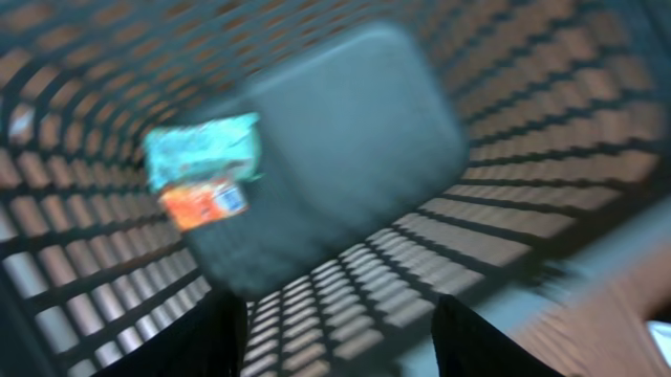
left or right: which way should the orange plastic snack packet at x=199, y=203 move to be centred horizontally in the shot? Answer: Right.
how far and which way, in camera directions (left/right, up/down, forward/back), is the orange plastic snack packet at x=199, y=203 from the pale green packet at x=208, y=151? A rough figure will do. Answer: 0 centimeters left, 6 centimeters down and 2 centimeters back.
